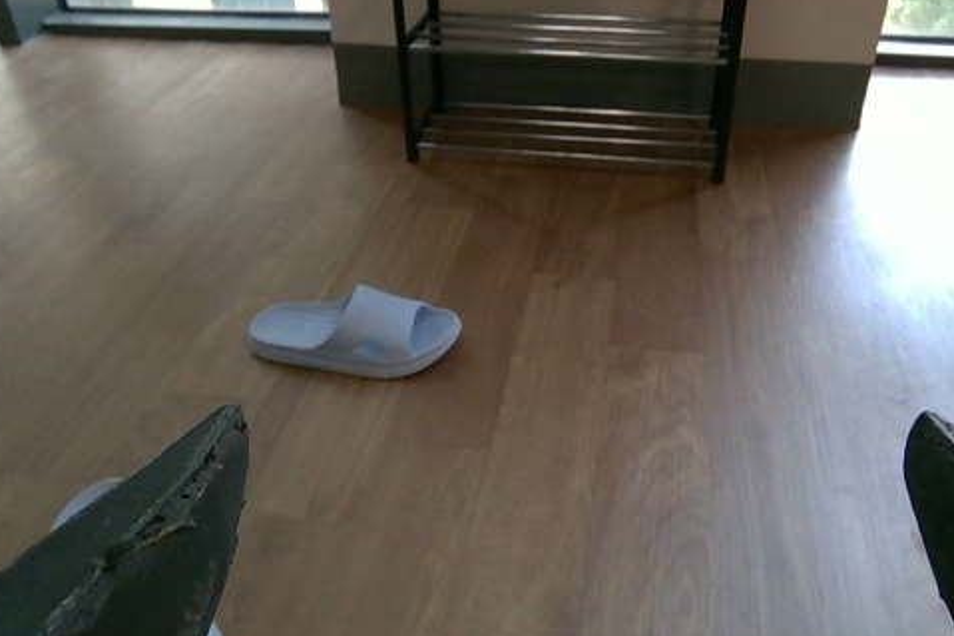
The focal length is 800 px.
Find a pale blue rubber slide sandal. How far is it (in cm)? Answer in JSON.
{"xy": [373, 333], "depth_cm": 84.6}
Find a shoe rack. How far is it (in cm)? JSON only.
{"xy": [628, 140], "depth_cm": 135.0}
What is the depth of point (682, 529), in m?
0.70
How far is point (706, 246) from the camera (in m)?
1.09
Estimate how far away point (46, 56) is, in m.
1.73
